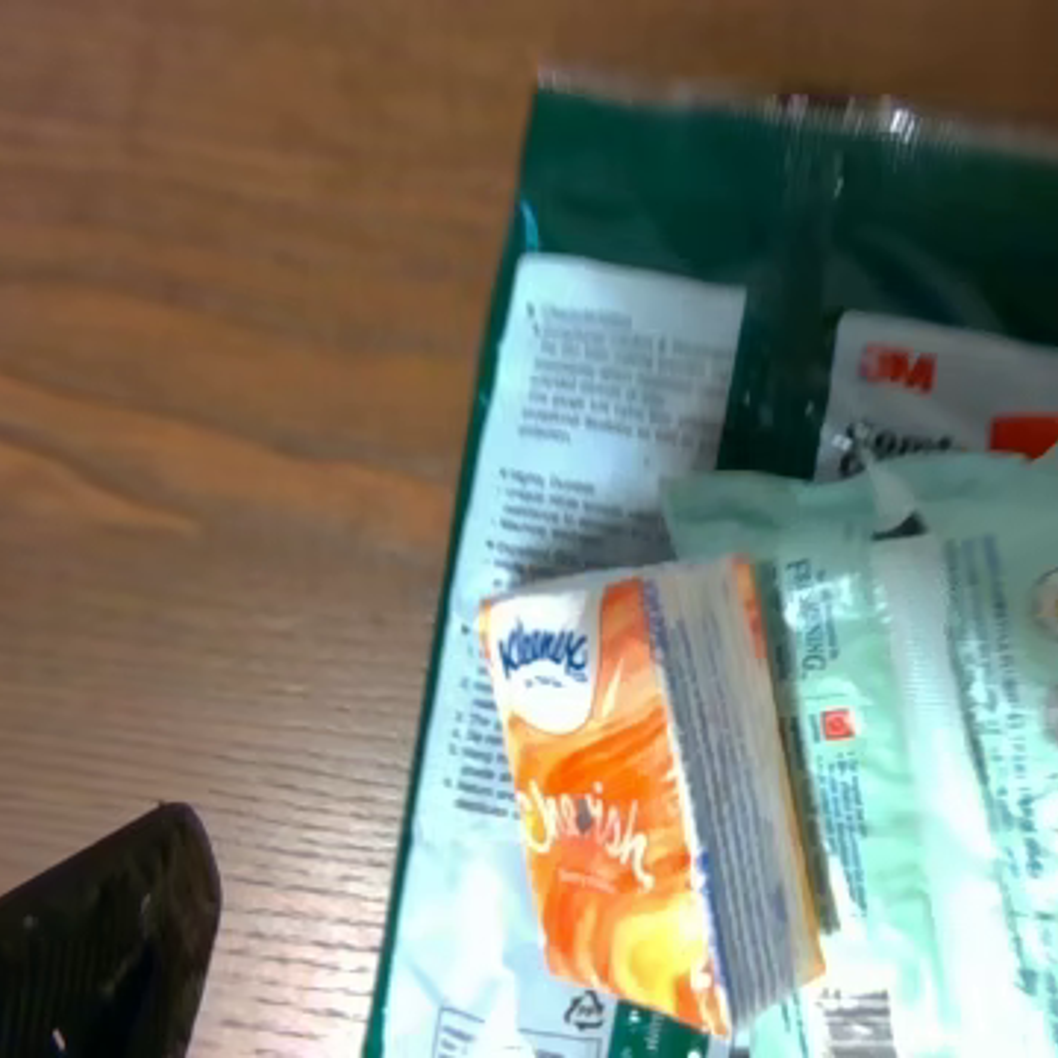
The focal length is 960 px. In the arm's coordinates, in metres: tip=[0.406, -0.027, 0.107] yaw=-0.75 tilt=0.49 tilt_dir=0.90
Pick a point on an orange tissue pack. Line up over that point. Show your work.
Orange tissue pack: at (624, 650)
Spot straight below the gripper: (685, 771)
Gap right in the image ≈ -0.009 m
Gap up in the image ≈ 0.019 m
Image right, in the arm's axes = (cos(yaw), sin(yaw)) = (cos(-0.75), sin(-0.75)) = (0.732, -0.682)
Image up, in the arm's axes = (-sin(yaw), cos(yaw)) = (0.682, 0.732)
Move = gap right × image right + gap up × image up = -0.009 × (0.732, -0.682) + 0.019 × (0.682, 0.732) = (0.006, 0.020) m
New position = tip + move = (0.406, -0.027) + (0.006, 0.020) = (0.412, -0.007) m
Length of the move = √(0.006² + 0.020²) = 0.021 m
Lined up before moving (within 0.02 m)? 0.021 ≥ 0.02, so no
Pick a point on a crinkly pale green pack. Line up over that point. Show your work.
Crinkly pale green pack: at (968, 718)
Spot straight below the gripper: (685, 771)
Gap right in the image ≈ 0.048 m
Gap up in the image ≈ 0.006 m
Image right, in the arm's axes = (cos(yaw), sin(yaw)) = (cos(-0.75), sin(-0.75)) = (0.732, -0.682)
Image up, in the arm's axes = (-sin(yaw), cos(yaw)) = (0.682, 0.732)
Move = gap right × image right + gap up × image up = 0.048 × (0.732, -0.682) + 0.006 × (0.682, 0.732) = (0.039, -0.028) m
New position = tip + move = (0.406, -0.027) + (0.039, -0.028) = (0.445, -0.055) m
Length of the move = √(0.039² + (-0.028)²) = 0.048 m
Lined up before moving (within 0.02 m)? 0.048 ≥ 0.02, so no
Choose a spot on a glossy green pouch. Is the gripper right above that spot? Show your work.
Glossy green pouch: at (759, 239)
Spot straight below the gripper: (685, 771)
Gap right in the image ≈ 0.013 m
Gap up in the image ≈ 0.101 m
Image right, in the arm's axes = (cos(yaw), sin(yaw)) = (cos(-0.75), sin(-0.75)) = (0.732, -0.682)
Image up, in the arm's axes = (-sin(yaw), cos(yaw)) = (0.682, 0.732)
Move = gap right × image right + gap up × image up = 0.013 × (0.732, -0.682) + 0.101 × (0.682, 0.732) = (0.078, 0.065) m
New position = tip + move = (0.406, -0.027) + (0.078, 0.065) = (0.484, 0.038) m
Length of the move = √(0.078² + 0.065²) = 0.102 m
Lined up (within 0.02 m)? 0.102 ≥ 0.02, so no
